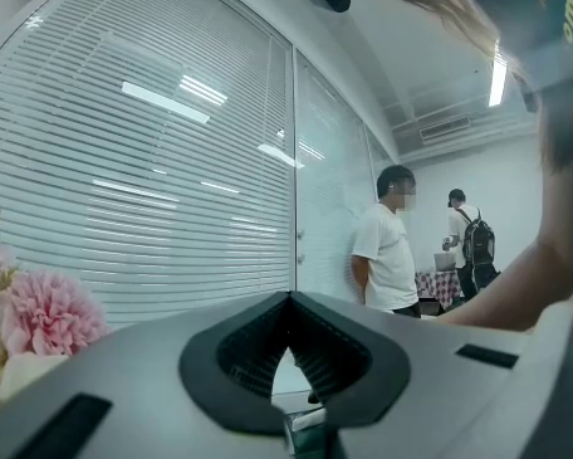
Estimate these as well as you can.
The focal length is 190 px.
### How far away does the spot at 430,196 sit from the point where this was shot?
About 10.3 ft.

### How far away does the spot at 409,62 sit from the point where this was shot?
About 5.3 ft.

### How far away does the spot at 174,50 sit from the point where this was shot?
About 1.3 ft.

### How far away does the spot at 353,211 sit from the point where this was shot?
About 4.0 ft.

